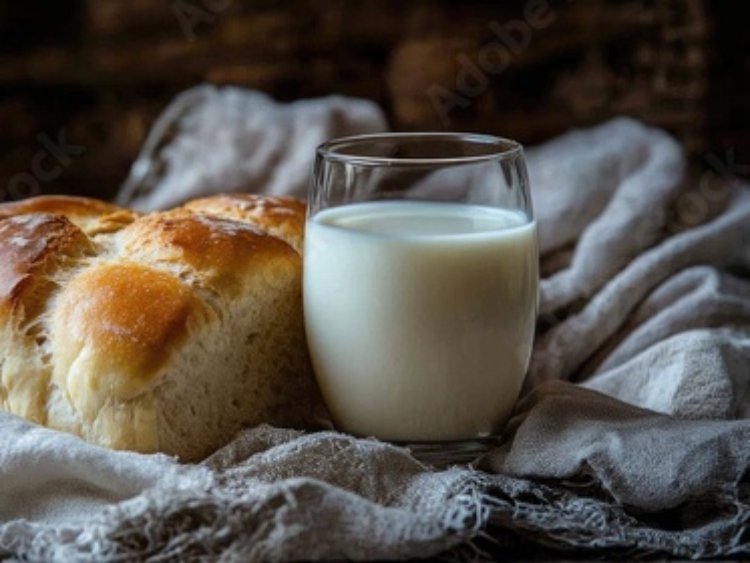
The glass of milk near column 421, row 286 measures 0.081 m across.
In the real world, the longest dimension of the glass rim is about 0.073 m.
